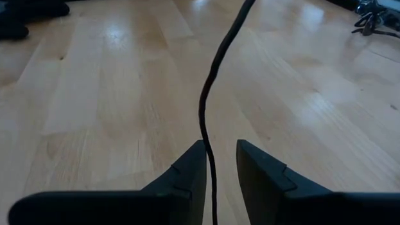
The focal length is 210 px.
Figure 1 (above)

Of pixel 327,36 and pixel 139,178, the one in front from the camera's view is pixel 139,178.
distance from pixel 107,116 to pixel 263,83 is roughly 158 millimetres
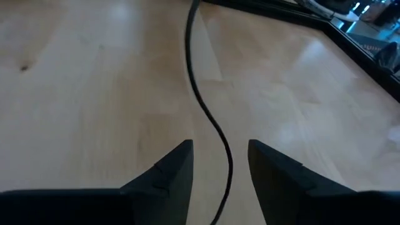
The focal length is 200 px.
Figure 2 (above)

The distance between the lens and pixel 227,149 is 163 millimetres.
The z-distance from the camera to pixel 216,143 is 164 millimetres.
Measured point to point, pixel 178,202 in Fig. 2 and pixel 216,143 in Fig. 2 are 97 millimetres apart.
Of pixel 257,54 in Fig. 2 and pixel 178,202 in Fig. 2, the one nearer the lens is pixel 178,202 in Fig. 2.
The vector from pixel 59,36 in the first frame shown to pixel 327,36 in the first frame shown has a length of 394 millimetres.
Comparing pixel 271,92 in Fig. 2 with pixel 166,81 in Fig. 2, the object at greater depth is pixel 271,92 in Fig. 2.
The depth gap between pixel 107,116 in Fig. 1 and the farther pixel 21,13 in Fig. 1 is 138 millimetres.
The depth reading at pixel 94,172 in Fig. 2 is 124 millimetres.
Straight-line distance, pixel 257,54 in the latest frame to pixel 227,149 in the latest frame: 177 millimetres.
